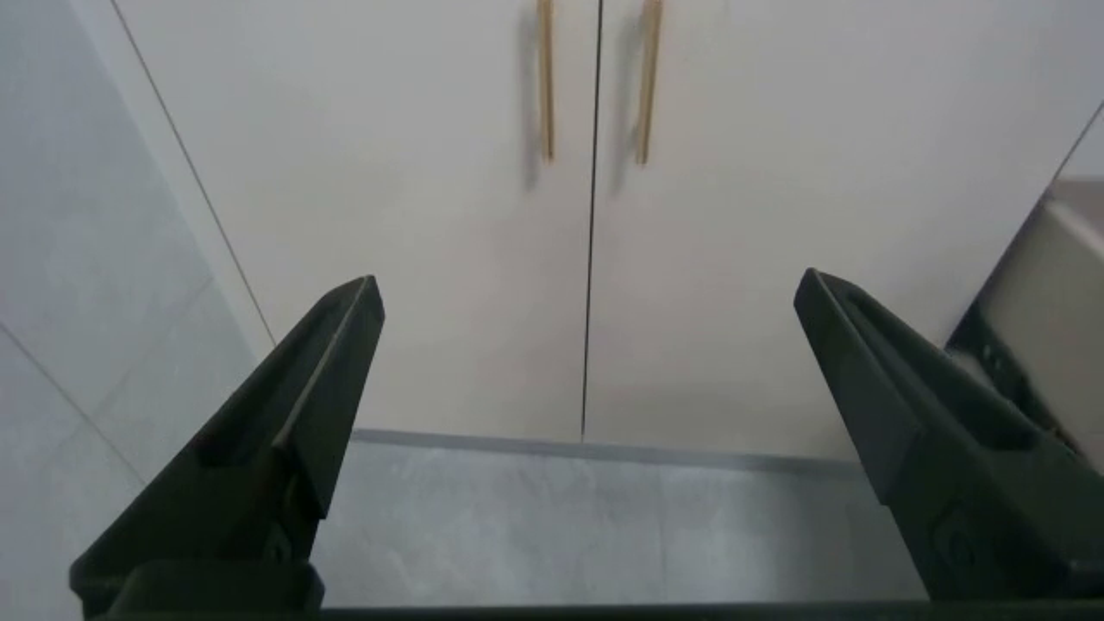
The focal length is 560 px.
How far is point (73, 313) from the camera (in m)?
0.460
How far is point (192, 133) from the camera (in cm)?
48.4
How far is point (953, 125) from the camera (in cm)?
42.3
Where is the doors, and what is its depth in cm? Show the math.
Pixel: (778, 206)
Endpoints: (596, 213), (1013, 232)
Size in the image = sqrt((1013 - 596)^2 + (232 - 213)^2) = 417 px
Actual size: about 36.4 cm
Distance from the camera = focal length * actual size / size in the image = 560 * 36.4 / 417 = 48.9 cm
